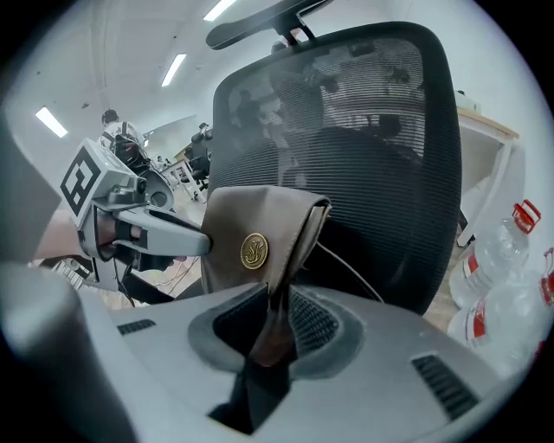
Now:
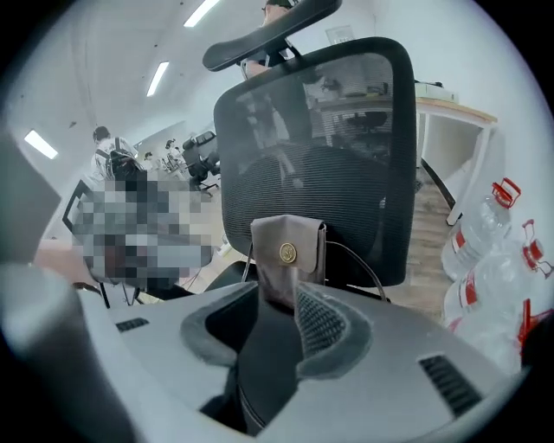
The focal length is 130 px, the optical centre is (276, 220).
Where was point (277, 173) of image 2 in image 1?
[275, 165]
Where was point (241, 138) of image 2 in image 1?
[239, 124]
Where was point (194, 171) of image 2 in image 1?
[199, 165]
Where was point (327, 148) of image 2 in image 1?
[343, 136]
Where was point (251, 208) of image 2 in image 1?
hidden
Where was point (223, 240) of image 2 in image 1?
hidden
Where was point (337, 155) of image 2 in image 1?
[355, 145]
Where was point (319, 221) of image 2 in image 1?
moved
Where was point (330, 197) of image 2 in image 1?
[341, 201]
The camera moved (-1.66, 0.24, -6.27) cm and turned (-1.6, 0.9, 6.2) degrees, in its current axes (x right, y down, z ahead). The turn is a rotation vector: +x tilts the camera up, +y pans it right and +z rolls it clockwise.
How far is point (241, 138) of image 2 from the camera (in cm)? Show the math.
In image 1: (239, 124)
Lens distortion: too large to triangulate
Depth ≈ 29.9 cm
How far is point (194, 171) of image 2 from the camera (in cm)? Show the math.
In image 1: (199, 165)
Lens distortion: too large to triangulate
Depth ≈ 203.5 cm
